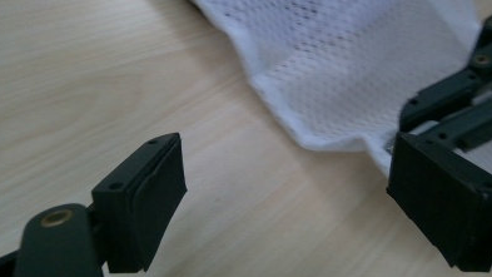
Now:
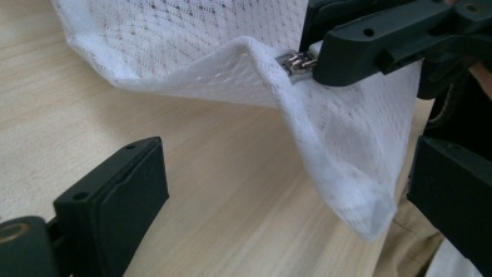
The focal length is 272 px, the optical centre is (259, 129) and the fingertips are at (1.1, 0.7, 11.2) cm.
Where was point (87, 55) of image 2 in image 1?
[260, 94]
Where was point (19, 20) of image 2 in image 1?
[214, 70]
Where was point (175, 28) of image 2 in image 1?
[315, 64]
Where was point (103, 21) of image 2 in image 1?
[266, 64]
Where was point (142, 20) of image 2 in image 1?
[291, 61]
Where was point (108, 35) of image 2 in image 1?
[271, 75]
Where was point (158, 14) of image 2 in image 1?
[301, 54]
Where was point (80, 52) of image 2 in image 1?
[256, 91]
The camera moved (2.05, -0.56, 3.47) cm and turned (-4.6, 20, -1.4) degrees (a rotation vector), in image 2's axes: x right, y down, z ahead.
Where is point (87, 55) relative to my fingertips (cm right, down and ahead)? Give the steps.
Match in image 1: (260, 94)
Lens distortion: small
Corrected for the turn = (260, 94) rotated by (4.6, -20, 1.4) degrees = (162, 67)
Disparity in x = 162 - 87 = 75 px
Pixels from centre = 162 - 259 = -97 px
Depth = (focal length × move right - pixels from centre × move ahead) / disparity = (272 × 2.05 - (-97) × 3.47) / 75 = (557.6 - (-336.59)) / 75 = 894.19 / 75 = 11.9 cm
Right of the camera = (x - centre x) × depth / focal length = (87 - 259) × 11.9 / 272 = -7.5 cm
Down from the camera = (y - centre y) × depth / focal length = (55 - 129) × 11.9 / 272 = -3.2 cm
From the fingertips = (right, down, depth) - fingertips = (-7.5, -3.2, 11.9) - (1.1, 0.7, 11.2) = (-8.6, -3.9, 0.7) cm
Would closing now pinch that exact spot? no
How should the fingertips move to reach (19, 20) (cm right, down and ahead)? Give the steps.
Match in image 1: (214, 70)
Lens distortion: small
Corrected for the turn = (214, 70) rotated by (4.6, -20, 1.4) degrees = (105, 34)
Disparity in x = 105 - 19 = 86 px
Pixels from centre = 105 - 259 = -154 px
Depth = (focal length × move right - pixels from centre × move ahead) / disparity = (272 × 2.05 - (-154) × 3.47) / 86 = (557.6 - (-534.38)) / 86 = 1091.98 / 86 = 12.7 cm
Right of the camera = (x - centre x) × depth / focal length = (19 - 259) × 12.7 / 272 = -11.2 cm
Down from the camera = (y - centre y) × depth / focal length = (20 - 129) × 12.7 / 272 = -5.1 cm
From the fingertips = (right, down, depth) - fingertips = (-11.2, -5.1, 12.7) - (1.1, 0.7, 11.2) = (-12.3, -5.8, 1.5) cm
Would closing now pinch that exact spot? no
